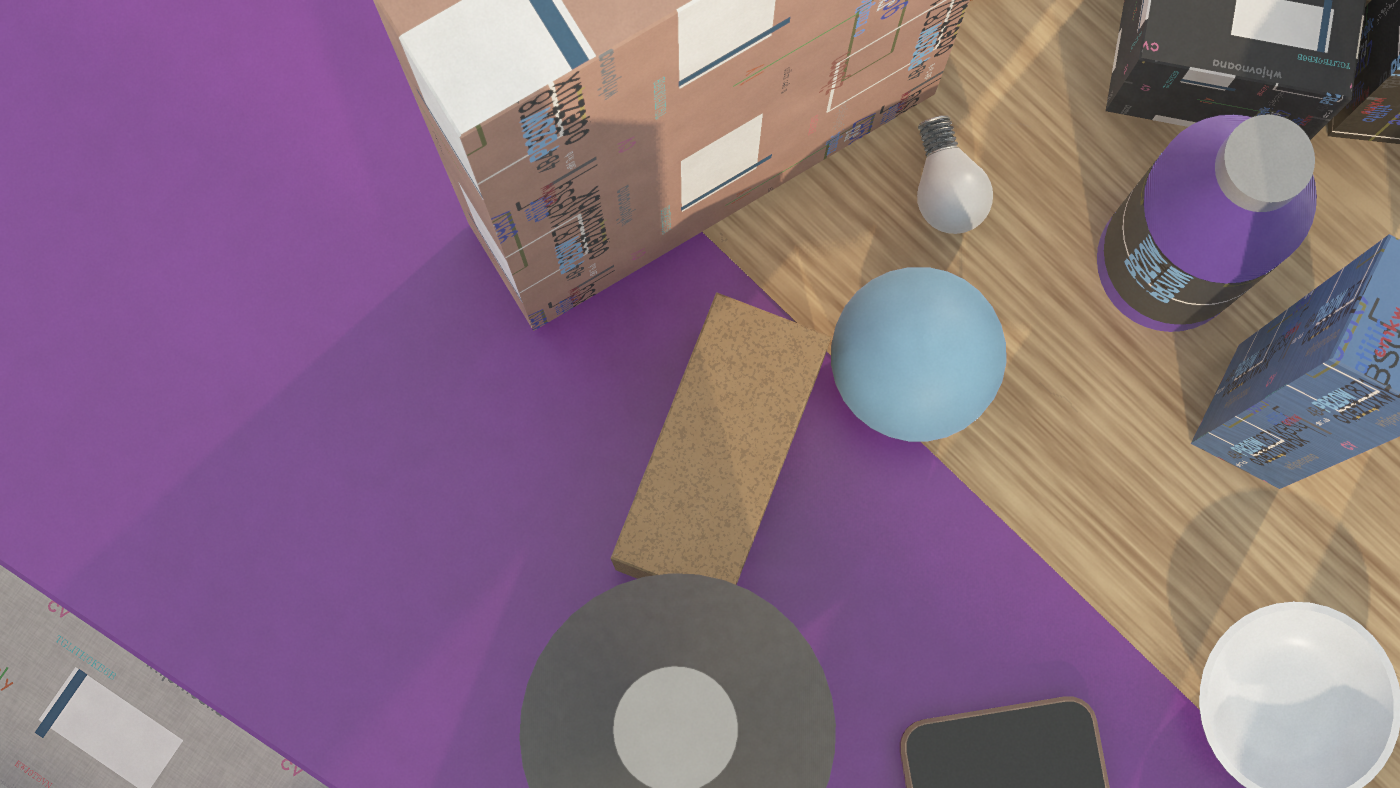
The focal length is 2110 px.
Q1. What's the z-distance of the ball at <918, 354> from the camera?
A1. 77.3 cm.

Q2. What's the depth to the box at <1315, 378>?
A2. 67.7 cm.

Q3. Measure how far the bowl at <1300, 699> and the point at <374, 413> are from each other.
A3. 37.8 cm.

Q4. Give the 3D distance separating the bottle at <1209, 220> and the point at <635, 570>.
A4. 24.2 cm.

